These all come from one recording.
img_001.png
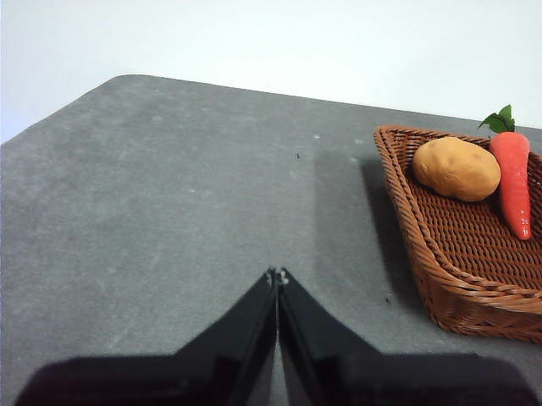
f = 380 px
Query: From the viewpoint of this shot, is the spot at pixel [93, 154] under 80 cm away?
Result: Yes
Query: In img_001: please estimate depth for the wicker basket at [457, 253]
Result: 35.1 cm
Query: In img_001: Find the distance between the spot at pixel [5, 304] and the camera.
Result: 25.5 cm
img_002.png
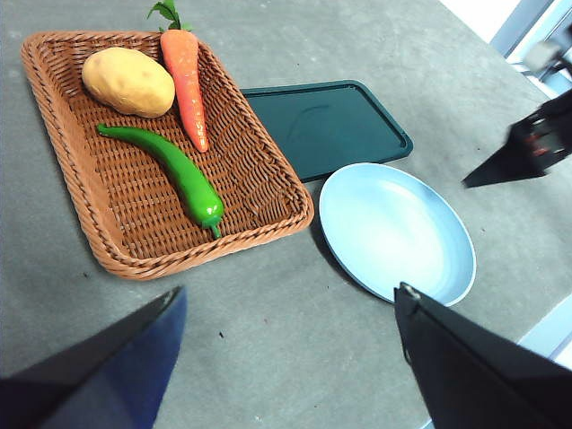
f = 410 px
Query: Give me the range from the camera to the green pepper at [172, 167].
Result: 40.3 cm
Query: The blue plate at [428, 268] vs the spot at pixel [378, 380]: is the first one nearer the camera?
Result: No
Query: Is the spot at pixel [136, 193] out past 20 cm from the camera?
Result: Yes
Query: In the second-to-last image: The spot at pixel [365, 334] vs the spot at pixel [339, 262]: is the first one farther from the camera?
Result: No
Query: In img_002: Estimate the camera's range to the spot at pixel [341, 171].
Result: 49.7 cm
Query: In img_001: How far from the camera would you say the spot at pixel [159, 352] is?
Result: 24.1 cm
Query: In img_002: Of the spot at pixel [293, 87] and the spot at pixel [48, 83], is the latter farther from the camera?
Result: No
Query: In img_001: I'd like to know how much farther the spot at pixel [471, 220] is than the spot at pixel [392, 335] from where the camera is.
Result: 13.1 cm
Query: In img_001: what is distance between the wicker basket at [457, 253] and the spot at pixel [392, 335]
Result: 12.1 cm
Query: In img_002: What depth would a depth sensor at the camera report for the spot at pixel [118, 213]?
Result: 38.2 cm
